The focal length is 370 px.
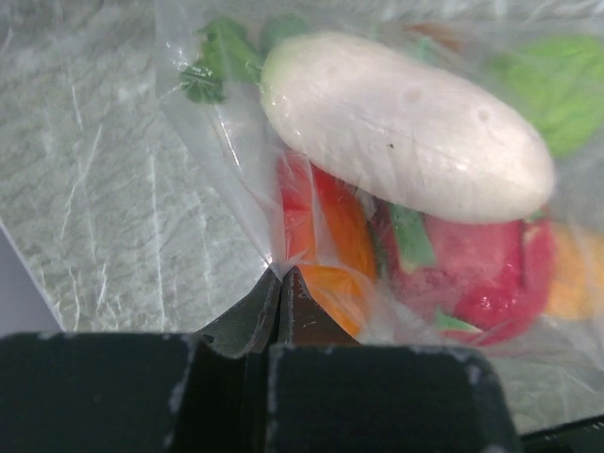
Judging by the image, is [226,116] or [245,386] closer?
[245,386]

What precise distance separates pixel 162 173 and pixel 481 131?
20.7 cm

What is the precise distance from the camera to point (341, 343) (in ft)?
0.251

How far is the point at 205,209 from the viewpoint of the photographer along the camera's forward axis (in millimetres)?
266

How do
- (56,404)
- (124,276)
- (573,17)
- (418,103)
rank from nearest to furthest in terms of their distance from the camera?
(56,404) < (418,103) < (573,17) < (124,276)

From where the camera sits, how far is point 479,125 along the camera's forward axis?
13.5 centimetres

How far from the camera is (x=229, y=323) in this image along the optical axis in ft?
0.283

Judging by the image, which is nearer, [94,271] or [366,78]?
[366,78]

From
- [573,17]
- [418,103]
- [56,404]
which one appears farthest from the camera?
[573,17]

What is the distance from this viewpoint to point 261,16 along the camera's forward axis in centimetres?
22.8

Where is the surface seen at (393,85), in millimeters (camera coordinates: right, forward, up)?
(35, 140, 55)

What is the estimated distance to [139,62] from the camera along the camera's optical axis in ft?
0.796

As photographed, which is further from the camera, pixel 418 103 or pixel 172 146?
pixel 172 146

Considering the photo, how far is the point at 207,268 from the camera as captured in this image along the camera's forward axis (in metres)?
0.279

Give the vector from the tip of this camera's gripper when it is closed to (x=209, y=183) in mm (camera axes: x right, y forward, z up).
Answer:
(-58, 112, 50)

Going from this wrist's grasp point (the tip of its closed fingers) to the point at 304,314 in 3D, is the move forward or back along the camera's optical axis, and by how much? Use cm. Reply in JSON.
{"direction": "back", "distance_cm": 5.6}

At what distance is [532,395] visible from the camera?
29.3 centimetres

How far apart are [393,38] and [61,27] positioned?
0.706ft

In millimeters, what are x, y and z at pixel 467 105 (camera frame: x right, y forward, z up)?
(62, 136, 46)

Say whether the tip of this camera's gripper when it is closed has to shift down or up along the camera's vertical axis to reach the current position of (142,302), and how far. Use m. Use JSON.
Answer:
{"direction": "down", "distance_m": 0.040}

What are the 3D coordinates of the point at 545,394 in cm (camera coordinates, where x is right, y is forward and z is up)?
(19.6, 29.2, -13.3)

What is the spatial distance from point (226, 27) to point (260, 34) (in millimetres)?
23

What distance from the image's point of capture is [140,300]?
0.288 metres

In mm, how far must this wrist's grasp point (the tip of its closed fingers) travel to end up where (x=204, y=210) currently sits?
137

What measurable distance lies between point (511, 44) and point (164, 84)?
22.3 cm

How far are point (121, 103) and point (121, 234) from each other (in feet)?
0.309

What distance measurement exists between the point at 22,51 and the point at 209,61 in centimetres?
12.9
